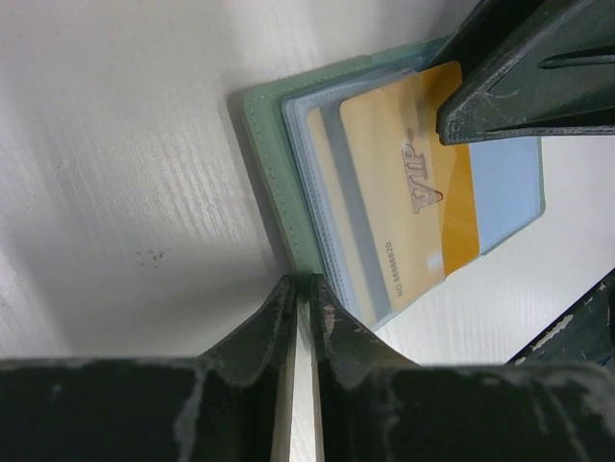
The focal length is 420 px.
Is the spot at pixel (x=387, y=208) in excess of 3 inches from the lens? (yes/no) yes
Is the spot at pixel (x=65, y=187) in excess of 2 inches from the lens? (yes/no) yes
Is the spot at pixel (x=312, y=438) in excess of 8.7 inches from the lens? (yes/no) no
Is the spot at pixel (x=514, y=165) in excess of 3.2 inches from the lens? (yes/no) yes
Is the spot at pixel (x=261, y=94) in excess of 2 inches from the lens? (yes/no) yes
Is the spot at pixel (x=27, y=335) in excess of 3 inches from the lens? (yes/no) yes
